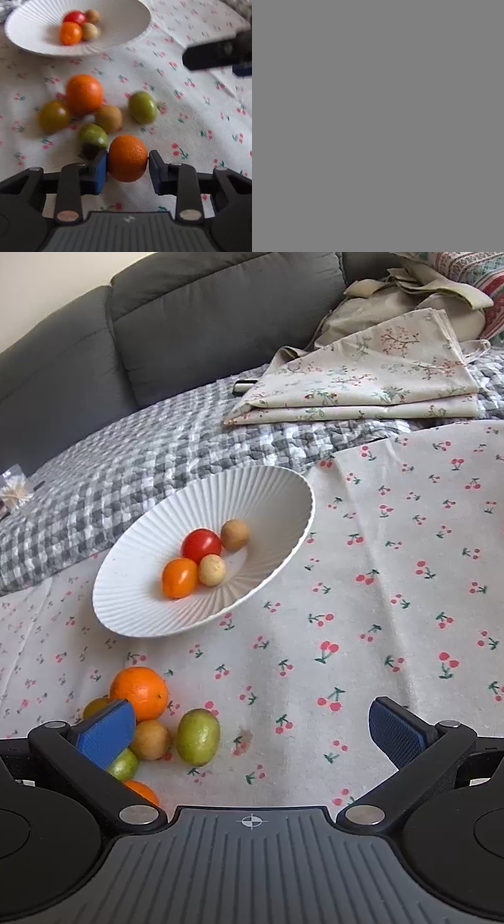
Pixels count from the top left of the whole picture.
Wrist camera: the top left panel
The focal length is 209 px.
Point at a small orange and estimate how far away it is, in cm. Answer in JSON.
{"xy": [127, 157], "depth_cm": 13.5}
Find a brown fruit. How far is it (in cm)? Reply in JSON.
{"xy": [108, 117], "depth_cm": 19.1}
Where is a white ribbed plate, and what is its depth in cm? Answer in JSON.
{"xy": [25, 29], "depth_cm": 26.3}
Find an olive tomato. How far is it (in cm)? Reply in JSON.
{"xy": [53, 114], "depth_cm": 18.5}
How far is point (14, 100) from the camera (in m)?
0.21
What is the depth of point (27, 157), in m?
0.17
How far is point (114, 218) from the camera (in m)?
0.06
